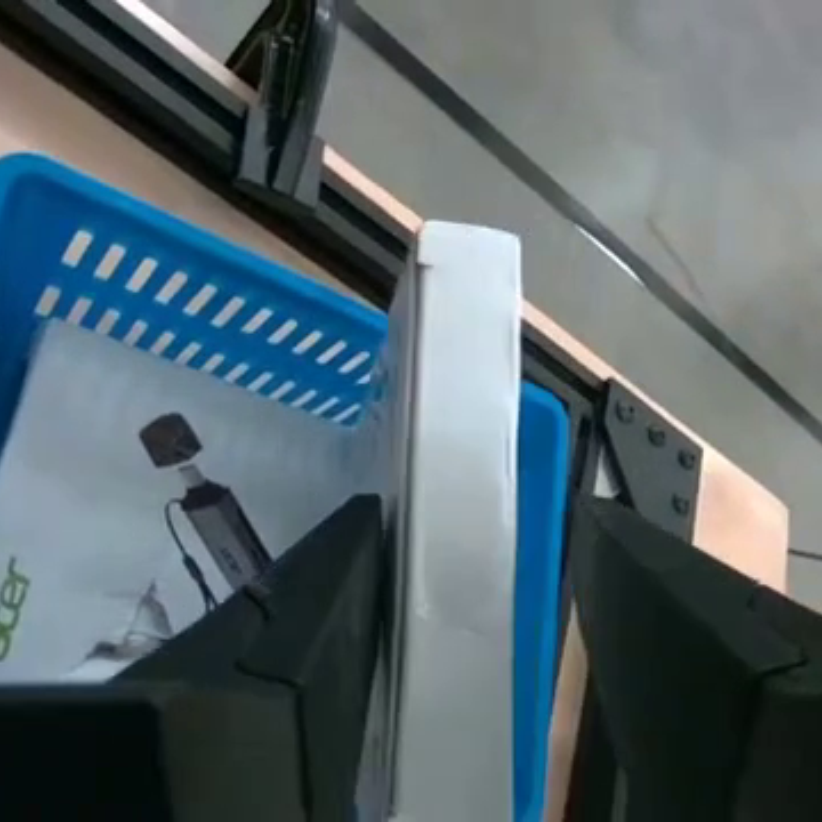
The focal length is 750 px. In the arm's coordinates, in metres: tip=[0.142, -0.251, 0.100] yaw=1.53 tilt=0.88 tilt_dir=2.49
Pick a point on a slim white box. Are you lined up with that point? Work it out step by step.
Slim white box: at (457, 434)
Where the gripper would land if lowered straight down: (493, 533)
Gap right in the image ≈ -0.011 m
Gap up in the image ≈ 0.012 m
Image right, in the arm's axes = (cos(yaw), sin(yaw)) = (cos(1.53), sin(1.53)) = (0.041, 0.999)
Image up, in the arm's axes = (-sin(yaw), cos(yaw)) = (-0.999, 0.041)
Move = gap right * image right + gap up * image up = -0.011 * (0.041, 0.999) + 0.012 * (-0.999, 0.041) = (-0.012, -0.010) m
New position = tip + move = (0.142, -0.251) + (-0.012, -0.010) = (0.130, -0.261) m
Length of the move = sqrt((-0.012)^2 + (-0.010)^2) = 0.016 m
Lined up (within 0.02 m)? 0.016 < 0.02, so yes
